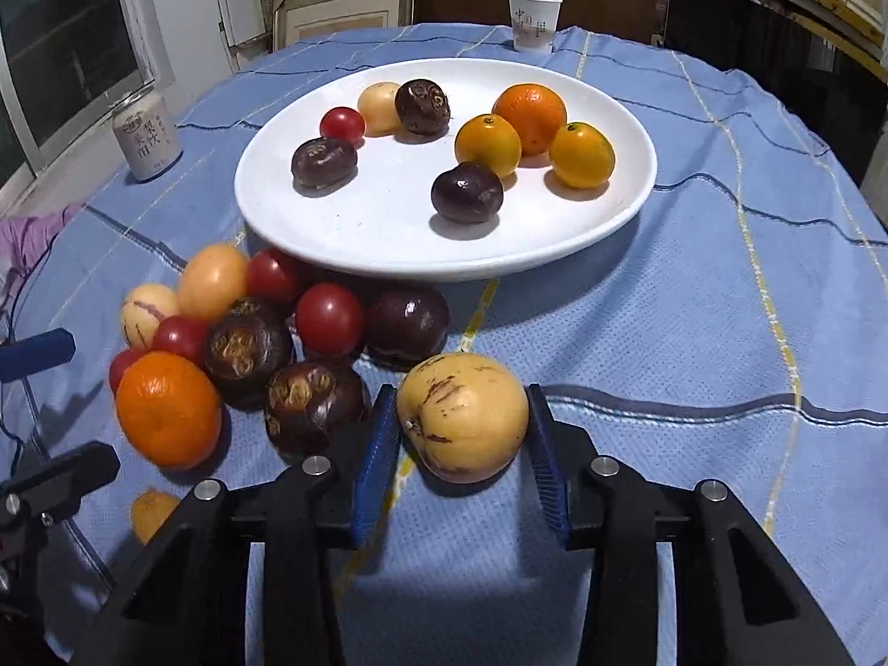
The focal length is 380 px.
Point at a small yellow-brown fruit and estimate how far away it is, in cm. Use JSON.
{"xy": [461, 408], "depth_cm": 9.7}
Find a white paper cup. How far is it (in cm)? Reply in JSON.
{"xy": [533, 13], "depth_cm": 37.4}
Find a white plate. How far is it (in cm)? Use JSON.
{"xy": [376, 223], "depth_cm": 19.1}
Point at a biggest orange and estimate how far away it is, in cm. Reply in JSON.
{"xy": [169, 408], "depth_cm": 9.8}
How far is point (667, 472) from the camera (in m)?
0.113
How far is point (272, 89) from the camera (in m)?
0.386
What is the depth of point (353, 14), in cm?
106.9
